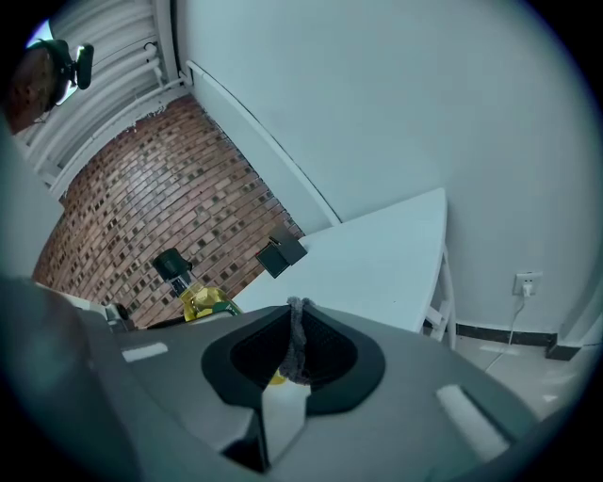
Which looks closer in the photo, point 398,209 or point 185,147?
point 398,209

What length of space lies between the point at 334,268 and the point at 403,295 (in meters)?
0.171

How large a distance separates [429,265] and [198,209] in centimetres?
100.1

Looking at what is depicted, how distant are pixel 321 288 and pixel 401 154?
0.351m

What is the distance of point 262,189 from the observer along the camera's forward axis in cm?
89.8

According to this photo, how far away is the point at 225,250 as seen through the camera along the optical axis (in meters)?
0.780

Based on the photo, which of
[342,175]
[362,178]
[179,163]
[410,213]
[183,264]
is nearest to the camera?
[183,264]

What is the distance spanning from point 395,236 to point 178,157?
1.221 meters

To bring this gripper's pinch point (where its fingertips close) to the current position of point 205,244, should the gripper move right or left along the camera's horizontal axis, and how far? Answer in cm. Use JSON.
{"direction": "left", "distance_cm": 54.7}

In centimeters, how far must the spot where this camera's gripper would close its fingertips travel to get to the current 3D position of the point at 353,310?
11.2

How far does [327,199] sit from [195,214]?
75.7 cm

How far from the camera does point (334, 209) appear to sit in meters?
0.582

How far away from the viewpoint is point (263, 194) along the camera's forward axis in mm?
897

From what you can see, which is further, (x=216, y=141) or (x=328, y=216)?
(x=216, y=141)

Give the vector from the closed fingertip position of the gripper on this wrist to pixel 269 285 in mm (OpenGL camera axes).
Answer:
(-104, -124, -385)

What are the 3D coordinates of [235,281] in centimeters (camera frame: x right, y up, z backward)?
(-38.9, -26.7, -77.8)

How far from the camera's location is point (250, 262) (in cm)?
82.5

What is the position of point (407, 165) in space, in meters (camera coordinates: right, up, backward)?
(0.252, 0.170, -0.266)

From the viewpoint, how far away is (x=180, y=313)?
2.049 ft

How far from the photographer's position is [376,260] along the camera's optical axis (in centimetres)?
22.3

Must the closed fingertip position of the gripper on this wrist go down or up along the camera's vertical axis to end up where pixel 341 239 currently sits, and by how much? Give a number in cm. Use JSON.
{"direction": "up", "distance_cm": 4.6}

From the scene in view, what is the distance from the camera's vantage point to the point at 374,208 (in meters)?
0.426

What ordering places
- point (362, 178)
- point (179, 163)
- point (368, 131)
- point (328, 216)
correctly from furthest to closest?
1. point (179, 163)
2. point (328, 216)
3. point (362, 178)
4. point (368, 131)

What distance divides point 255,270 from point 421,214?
0.831m

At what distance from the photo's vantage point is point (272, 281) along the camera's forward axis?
51.6 centimetres

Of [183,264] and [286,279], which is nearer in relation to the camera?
[183,264]

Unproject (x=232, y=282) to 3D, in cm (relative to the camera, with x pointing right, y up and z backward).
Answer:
(-40.5, -27.2, -77.1)
